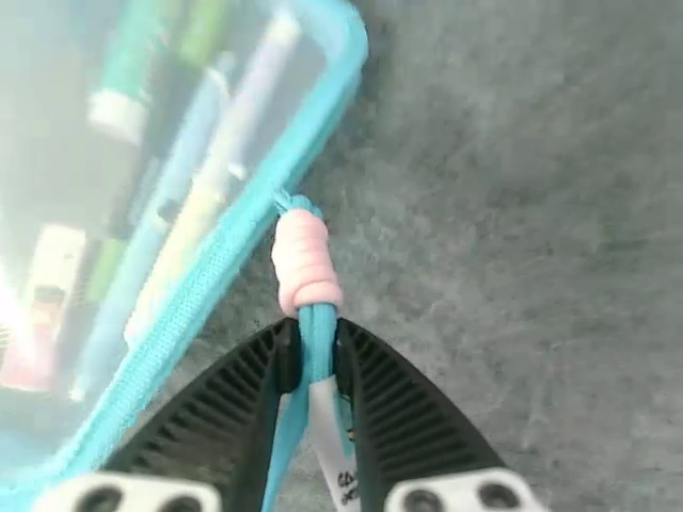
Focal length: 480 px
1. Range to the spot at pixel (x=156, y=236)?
0.227m
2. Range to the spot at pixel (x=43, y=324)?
0.230m
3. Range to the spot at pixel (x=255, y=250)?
0.232m
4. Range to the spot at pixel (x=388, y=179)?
0.230m
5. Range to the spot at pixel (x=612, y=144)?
0.234m
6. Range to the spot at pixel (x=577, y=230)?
0.240m
